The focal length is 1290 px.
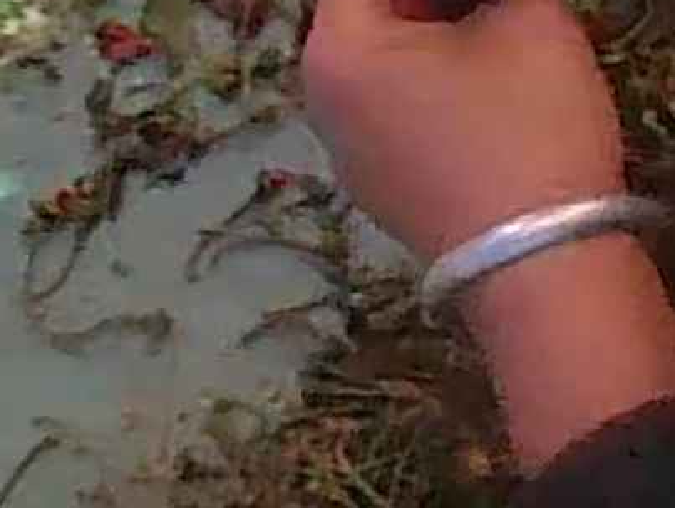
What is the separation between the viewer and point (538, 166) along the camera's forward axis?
279 mm

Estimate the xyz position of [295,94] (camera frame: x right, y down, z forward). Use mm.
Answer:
(-15, -57, 462)

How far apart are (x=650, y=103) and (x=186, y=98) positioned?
0.538 ft

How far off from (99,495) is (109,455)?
0.52 inches

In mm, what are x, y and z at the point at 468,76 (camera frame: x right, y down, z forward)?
(29, -40, 284)

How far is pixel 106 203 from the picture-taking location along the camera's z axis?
45.6 cm

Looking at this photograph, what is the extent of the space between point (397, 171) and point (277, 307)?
164 millimetres

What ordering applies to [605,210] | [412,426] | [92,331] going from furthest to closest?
1. [92,331]
2. [412,426]
3. [605,210]

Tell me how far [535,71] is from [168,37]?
0.711 ft

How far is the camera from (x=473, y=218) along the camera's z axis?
0.281 metres

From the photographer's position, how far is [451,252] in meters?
0.281

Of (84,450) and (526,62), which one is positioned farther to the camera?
(84,450)

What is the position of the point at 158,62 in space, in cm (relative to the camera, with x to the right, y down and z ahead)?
(-6.6, -7.0, 46.7)

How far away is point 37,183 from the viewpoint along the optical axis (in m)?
0.457

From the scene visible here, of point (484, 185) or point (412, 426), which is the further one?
point (412, 426)

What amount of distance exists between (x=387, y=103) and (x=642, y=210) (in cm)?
6.1

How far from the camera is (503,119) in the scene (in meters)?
0.281

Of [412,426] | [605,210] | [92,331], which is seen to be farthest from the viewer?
[92,331]

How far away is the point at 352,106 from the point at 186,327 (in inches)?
6.94

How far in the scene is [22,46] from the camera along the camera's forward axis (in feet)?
1.554

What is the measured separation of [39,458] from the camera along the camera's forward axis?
0.438m

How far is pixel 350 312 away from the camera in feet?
1.420
